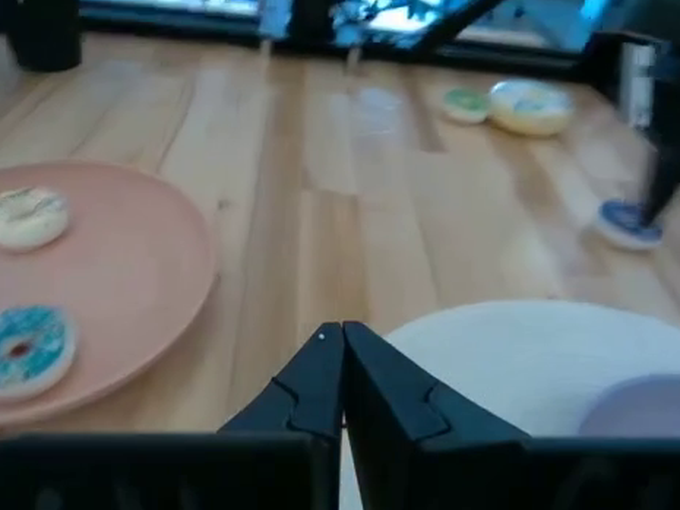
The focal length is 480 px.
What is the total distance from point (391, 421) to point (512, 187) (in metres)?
0.40

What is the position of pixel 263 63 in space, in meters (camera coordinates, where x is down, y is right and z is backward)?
(-0.227, -0.091, -0.560)

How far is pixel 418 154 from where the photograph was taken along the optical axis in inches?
17.71

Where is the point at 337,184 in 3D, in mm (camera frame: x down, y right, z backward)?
(-58, -3, -393)

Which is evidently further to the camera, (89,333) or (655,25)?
(89,333)

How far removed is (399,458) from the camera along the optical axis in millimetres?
65

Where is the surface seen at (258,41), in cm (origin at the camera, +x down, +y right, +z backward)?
(-26.5, -10.2, -58.6)

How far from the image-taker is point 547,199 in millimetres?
422

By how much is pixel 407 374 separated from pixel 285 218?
280 millimetres

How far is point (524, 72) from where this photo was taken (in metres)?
0.64

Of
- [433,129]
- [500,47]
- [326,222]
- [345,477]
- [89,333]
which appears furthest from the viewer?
[500,47]

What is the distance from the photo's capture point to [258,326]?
0.27m

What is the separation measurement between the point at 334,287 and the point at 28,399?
0.579ft

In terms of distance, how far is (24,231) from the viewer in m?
0.27

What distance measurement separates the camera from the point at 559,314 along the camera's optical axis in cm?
31.0

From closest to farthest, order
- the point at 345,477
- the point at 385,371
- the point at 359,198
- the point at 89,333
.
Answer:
1. the point at 385,371
2. the point at 345,477
3. the point at 89,333
4. the point at 359,198

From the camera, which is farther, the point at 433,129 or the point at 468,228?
the point at 433,129

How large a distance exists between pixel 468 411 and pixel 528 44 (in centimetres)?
71.3

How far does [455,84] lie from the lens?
59.4 centimetres

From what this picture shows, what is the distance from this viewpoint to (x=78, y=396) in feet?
0.63

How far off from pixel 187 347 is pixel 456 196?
0.26 metres

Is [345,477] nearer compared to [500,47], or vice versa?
[345,477]

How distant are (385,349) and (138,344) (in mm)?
187
